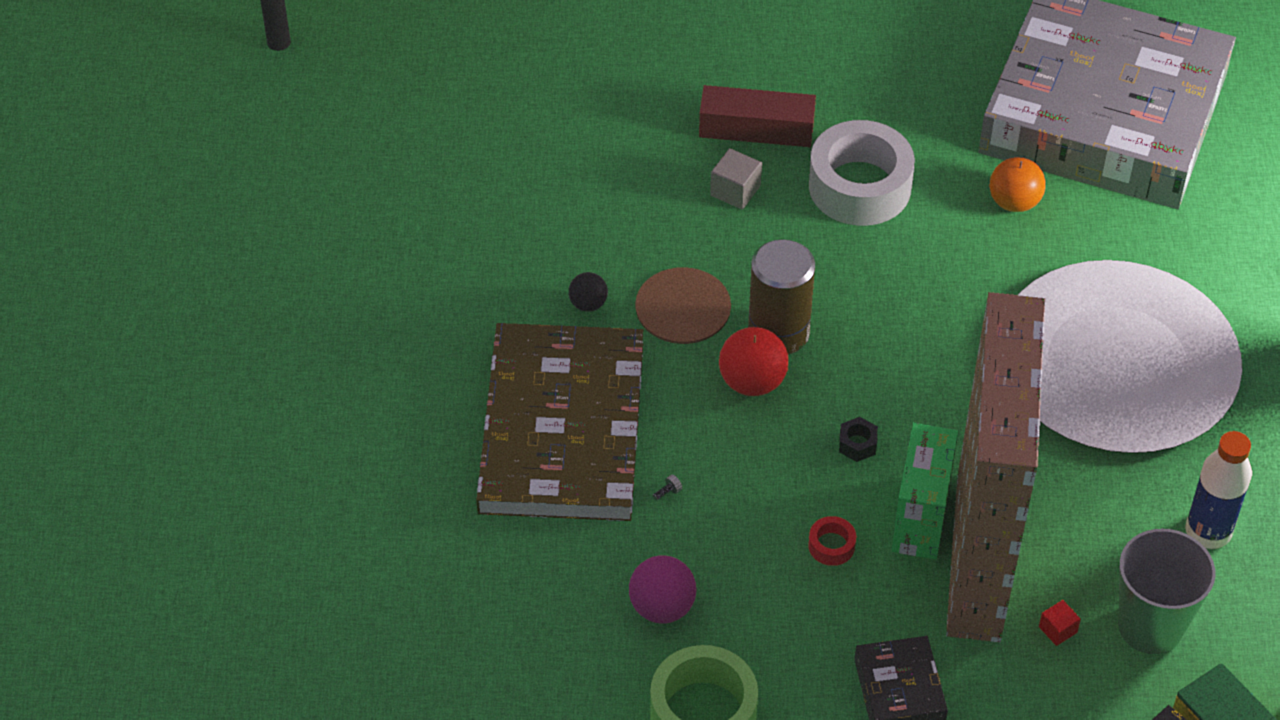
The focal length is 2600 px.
The range from the camera to the box at pixel (996, 466) is 2.3 m.
Measured from the camera, the cup at pixel (1161, 588) is 2.6 m away.
Relative to the camera, the bolt at pixel (669, 487) sits at a depth of 2.7 m.
The nut at pixel (858, 430) is at a depth of 2.7 m.
The depth at pixel (1007, 595) is 2.5 m.
In this image, the depth of pixel (621, 449) is roughly 2.7 m.
The z-distance from the camera to pixel (307, 431) is 2.7 m.
The range from the camera to pixel (283, 199) is 2.9 m.
